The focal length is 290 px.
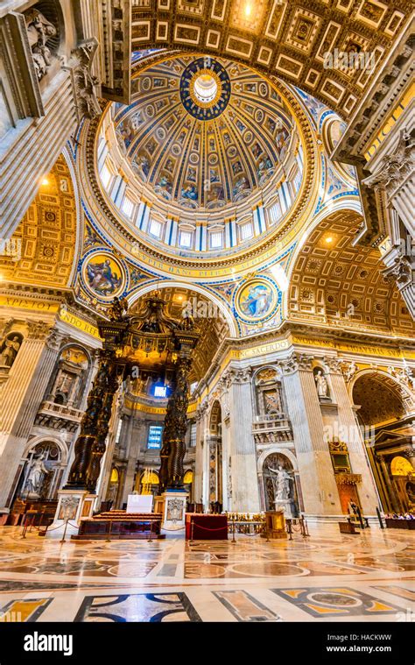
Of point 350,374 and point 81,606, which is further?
point 350,374

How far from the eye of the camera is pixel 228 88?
71.3ft

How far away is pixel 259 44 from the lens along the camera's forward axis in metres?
9.45

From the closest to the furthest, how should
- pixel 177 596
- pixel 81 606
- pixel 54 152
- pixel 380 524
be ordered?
1. pixel 81 606
2. pixel 177 596
3. pixel 54 152
4. pixel 380 524

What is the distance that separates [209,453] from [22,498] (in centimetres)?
1209

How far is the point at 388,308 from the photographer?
714 inches

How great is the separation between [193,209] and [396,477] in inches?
899

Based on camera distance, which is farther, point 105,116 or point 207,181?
point 207,181

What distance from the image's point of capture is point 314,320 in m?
17.2

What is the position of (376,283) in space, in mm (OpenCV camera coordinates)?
(10197, -2966, 17625)

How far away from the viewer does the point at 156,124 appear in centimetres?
2228

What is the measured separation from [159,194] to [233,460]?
20.0 meters

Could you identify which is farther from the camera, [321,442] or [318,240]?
[318,240]

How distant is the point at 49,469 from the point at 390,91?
17.3 metres

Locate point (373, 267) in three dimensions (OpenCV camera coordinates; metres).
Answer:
(9.72, -3.79, 17.06)

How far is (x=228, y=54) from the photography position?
9.82 m

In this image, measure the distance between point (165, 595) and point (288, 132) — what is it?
24.1 metres

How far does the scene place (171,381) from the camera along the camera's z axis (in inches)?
413

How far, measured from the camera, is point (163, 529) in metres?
7.95

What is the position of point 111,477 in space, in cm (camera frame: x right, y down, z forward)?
(-789, 1189, 2397)

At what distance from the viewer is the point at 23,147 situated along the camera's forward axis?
15.3 ft

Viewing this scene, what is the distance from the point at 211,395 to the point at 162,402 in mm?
8138

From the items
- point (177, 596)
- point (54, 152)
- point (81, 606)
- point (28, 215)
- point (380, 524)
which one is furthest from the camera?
point (28, 215)
